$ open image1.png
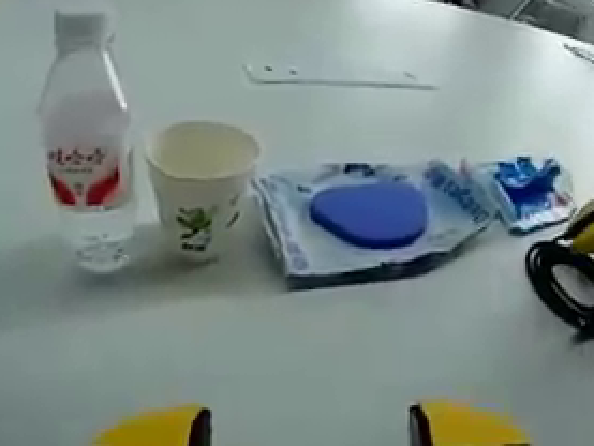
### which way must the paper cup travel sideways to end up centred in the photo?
Right

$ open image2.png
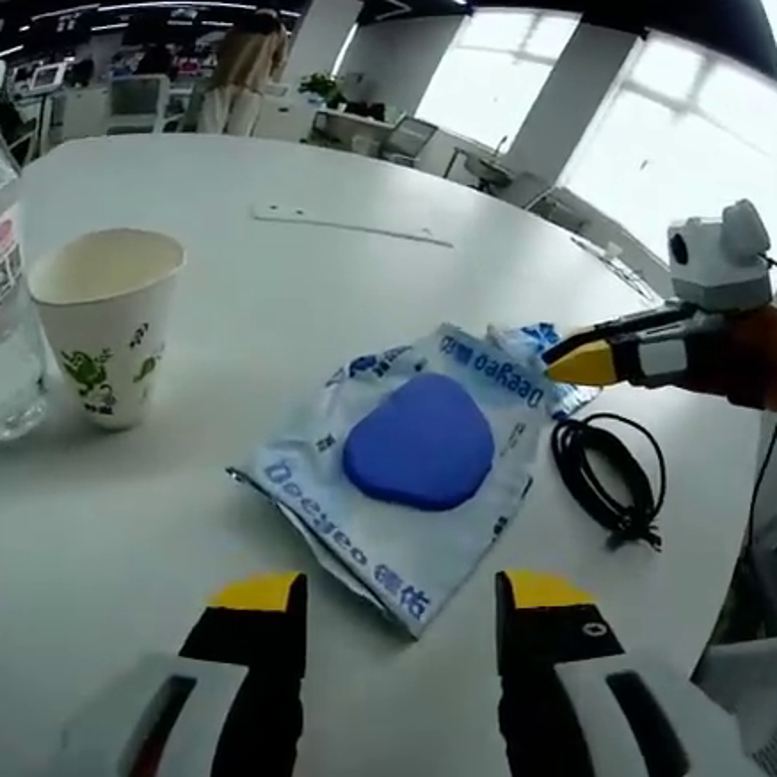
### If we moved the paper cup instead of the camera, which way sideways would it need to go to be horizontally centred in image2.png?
Right

